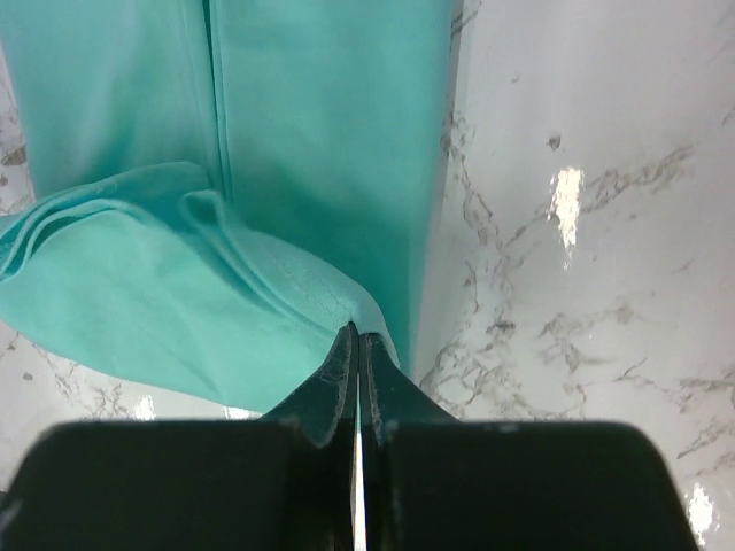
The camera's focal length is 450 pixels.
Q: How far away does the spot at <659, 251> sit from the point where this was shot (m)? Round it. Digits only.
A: 0.17
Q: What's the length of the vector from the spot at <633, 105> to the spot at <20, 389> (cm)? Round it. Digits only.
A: 43
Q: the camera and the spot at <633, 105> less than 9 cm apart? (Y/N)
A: N
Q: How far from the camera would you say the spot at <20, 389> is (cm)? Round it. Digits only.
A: 34
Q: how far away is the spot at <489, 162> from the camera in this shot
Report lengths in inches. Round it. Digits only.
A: 7
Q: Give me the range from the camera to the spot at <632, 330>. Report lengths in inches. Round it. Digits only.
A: 7
